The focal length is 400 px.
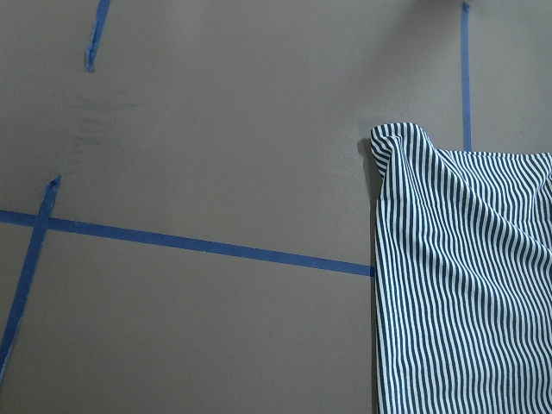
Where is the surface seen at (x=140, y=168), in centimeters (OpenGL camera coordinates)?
(-12.0, 3.6, -35.5)

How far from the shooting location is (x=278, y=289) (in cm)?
35.5

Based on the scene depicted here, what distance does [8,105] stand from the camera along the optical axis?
34.2 cm

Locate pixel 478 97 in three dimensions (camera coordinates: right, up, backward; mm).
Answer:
(235, 131, -466)

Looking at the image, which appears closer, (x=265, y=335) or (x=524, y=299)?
(x=265, y=335)

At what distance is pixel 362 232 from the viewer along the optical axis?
387 millimetres

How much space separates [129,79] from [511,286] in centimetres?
42.4

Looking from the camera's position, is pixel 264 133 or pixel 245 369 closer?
pixel 245 369

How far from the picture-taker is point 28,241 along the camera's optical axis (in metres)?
0.320

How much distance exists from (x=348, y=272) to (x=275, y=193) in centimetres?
10.0

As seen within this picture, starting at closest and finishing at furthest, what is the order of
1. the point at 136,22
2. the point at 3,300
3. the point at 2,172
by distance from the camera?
the point at 3,300, the point at 2,172, the point at 136,22

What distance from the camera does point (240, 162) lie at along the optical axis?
0.377 meters

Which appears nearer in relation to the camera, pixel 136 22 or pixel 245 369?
pixel 245 369

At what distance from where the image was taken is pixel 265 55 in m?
0.412

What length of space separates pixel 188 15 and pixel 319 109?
0.163 m

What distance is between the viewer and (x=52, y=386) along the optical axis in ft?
0.984

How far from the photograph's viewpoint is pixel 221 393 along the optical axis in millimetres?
325

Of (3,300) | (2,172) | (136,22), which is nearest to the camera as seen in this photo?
(3,300)

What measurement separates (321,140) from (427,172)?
0.375 feet

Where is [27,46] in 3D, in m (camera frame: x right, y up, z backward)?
(-0.224, 0.147, -0.359)

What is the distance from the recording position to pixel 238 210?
1.197 feet

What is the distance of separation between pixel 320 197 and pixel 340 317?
112 mm

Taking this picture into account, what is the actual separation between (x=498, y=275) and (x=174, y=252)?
12.53 inches
